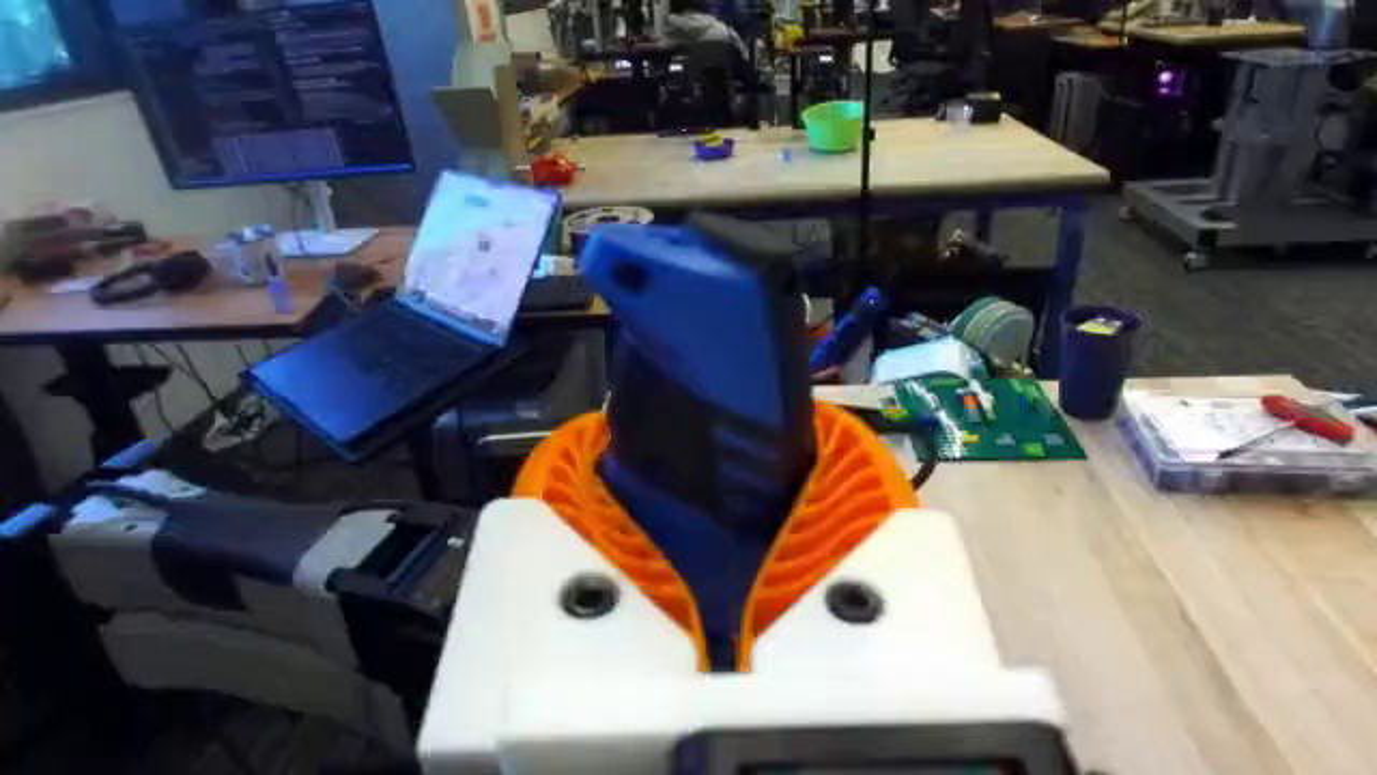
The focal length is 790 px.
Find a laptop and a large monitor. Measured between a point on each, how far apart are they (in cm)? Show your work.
Laptop: at (366, 375), depth ≈ 101.8 cm
Large monitor: at (261, 74), depth ≈ 170.2 cm
Difference across the image ≈ 83.4 cm
Depth difference = 170.2 - 101.8 = 68.4 cm
Straight-line distance = sqrt(difference across the image^2 + depth difference^2) = sqrt(83.4^2 + 68.4^2) = 107.9 cm
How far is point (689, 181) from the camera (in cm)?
231.4
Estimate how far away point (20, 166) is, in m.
2.01
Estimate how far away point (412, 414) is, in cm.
93.7
